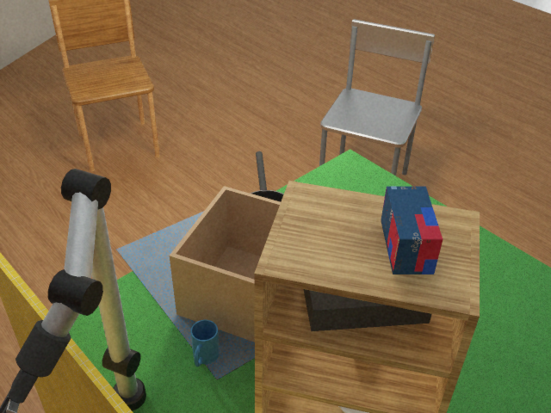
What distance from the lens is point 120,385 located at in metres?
1.447

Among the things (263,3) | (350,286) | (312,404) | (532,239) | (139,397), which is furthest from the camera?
(263,3)

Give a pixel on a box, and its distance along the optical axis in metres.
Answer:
(411, 230), 0.972 metres

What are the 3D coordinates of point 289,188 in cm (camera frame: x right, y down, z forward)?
(2.6, -3.4, 116.8)

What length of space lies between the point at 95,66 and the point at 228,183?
3.317 feet

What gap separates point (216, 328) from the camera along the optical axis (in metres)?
1.560

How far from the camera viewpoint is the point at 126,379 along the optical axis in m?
1.433

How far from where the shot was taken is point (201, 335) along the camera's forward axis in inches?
63.34

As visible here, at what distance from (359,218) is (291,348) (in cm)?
31.8

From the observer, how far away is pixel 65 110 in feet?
13.534

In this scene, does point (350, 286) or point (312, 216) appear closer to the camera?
point (350, 286)

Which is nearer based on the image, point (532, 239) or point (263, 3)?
point (532, 239)

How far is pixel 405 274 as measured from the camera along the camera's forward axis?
100.7 centimetres

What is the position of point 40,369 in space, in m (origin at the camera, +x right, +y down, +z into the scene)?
(-0.369, 0.256, 1.003)

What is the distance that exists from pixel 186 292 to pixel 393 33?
207.0 cm

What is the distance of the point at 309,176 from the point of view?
2183 mm

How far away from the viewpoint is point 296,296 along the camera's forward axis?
1164mm

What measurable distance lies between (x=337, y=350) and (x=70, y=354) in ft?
1.687
